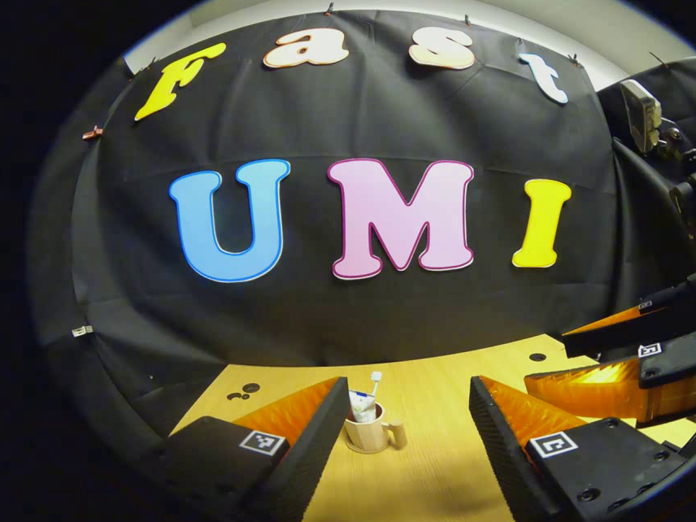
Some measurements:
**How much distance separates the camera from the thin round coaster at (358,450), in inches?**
around 14.9 inches

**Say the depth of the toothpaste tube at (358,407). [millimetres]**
around 357 millimetres

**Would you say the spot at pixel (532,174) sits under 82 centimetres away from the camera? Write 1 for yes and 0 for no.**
1

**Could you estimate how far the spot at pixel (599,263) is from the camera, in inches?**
around 22.2 inches

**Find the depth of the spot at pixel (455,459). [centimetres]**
around 30.1 centimetres

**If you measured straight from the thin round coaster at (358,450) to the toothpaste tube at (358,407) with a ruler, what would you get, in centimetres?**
around 14.7 centimetres

